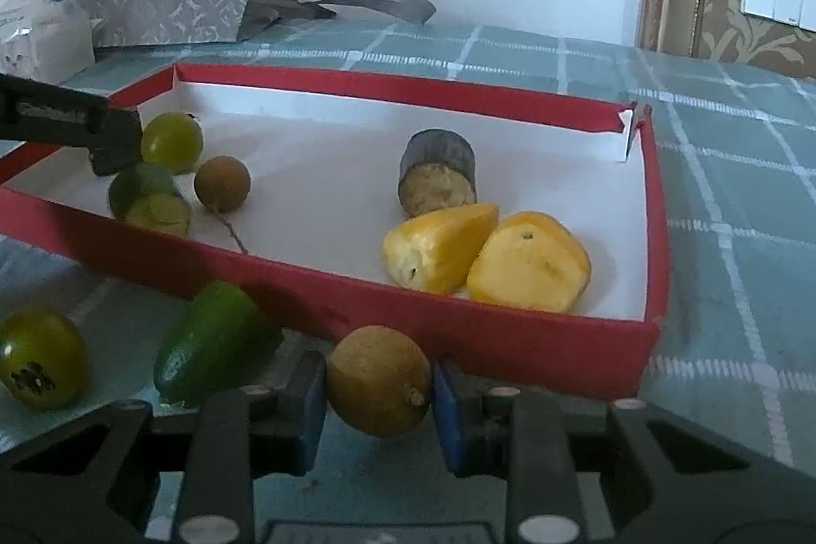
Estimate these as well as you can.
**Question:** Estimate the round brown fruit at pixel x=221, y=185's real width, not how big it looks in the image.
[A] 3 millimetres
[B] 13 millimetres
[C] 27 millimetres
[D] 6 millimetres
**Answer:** C

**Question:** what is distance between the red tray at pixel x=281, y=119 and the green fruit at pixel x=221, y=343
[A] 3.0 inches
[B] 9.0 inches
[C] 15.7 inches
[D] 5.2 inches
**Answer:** B

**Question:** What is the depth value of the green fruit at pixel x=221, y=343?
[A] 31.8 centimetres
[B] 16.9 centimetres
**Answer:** B

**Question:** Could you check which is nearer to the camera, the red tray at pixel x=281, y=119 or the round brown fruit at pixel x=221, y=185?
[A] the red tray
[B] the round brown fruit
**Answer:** B

